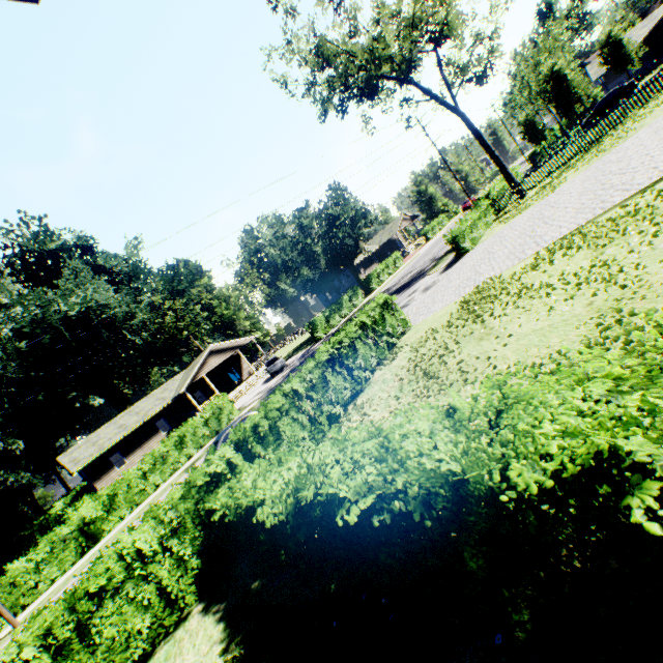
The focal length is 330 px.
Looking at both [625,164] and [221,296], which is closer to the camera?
[625,164]

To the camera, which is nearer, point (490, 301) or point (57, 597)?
point (490, 301)

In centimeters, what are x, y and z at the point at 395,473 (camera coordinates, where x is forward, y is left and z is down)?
(309, -59, 133)

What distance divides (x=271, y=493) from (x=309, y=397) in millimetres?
6441

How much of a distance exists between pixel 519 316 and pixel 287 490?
6285mm

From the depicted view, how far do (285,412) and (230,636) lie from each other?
16.4ft

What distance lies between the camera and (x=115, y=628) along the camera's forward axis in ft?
19.8

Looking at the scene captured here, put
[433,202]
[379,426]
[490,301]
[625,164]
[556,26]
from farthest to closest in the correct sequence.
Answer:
[556,26] → [433,202] → [625,164] → [490,301] → [379,426]

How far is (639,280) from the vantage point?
556 cm

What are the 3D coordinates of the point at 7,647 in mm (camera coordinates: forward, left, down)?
(5594, 5463, 5340)

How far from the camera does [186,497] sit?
7.57 meters

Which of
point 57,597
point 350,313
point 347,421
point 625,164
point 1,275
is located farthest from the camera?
point 1,275

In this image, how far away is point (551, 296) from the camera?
7.14 metres

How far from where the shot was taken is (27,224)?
5031 cm

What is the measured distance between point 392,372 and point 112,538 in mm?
17778

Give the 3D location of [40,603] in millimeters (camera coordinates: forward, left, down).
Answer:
(15406, 13505, 12638)

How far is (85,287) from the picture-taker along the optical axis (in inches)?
1780

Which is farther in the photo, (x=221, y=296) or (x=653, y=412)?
(x=221, y=296)

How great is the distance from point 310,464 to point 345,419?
20.8 feet

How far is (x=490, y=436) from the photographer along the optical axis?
3564 millimetres

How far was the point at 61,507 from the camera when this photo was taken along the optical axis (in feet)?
129

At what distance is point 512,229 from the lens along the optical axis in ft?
56.0

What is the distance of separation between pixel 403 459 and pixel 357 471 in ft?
2.91
